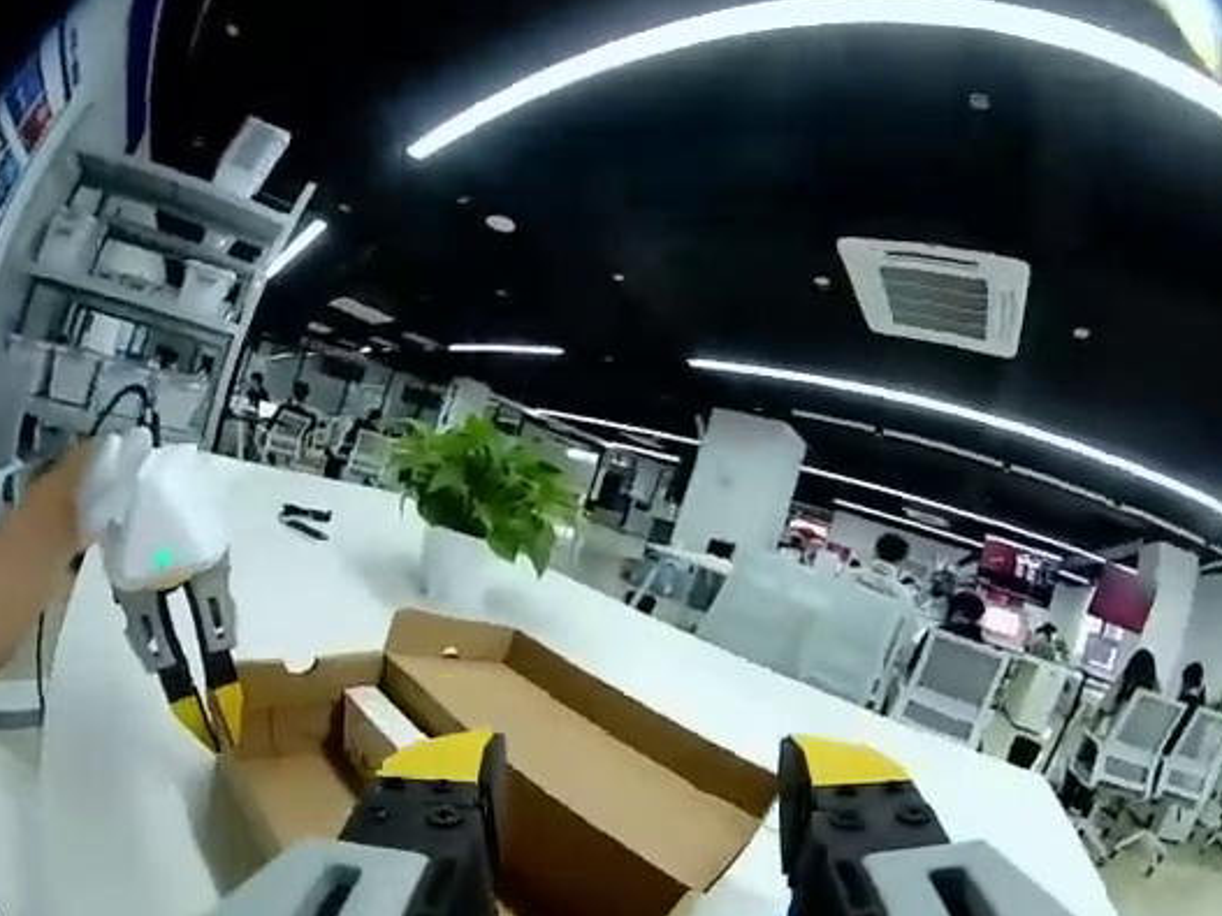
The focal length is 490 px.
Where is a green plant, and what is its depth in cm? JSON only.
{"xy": [481, 485], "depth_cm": 77.8}
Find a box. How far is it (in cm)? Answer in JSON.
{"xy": [629, 812], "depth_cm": 26.3}
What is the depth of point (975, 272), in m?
1.572
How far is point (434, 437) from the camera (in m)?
0.804
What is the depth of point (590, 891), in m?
0.217
